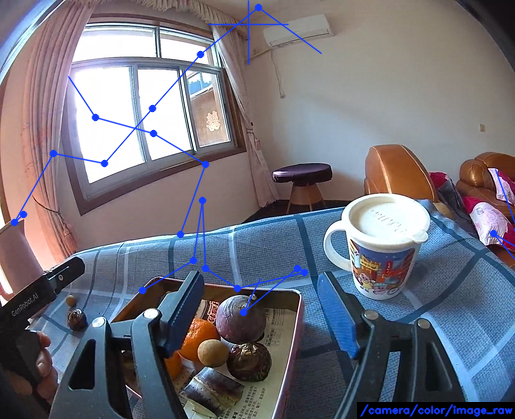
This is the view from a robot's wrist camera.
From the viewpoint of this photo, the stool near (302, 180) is 1.84 m away.
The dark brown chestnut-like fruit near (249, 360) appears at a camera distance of 0.13 m.
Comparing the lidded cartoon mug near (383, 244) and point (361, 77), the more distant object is point (361, 77).
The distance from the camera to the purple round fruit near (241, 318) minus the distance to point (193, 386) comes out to 0.06 m.
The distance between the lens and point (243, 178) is 2.19 m.
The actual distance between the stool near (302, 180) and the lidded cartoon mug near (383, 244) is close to 1.77 m.
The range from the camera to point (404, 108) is 1.45 m.
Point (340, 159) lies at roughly 2.08 m from the camera.
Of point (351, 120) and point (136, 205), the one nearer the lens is point (136, 205).
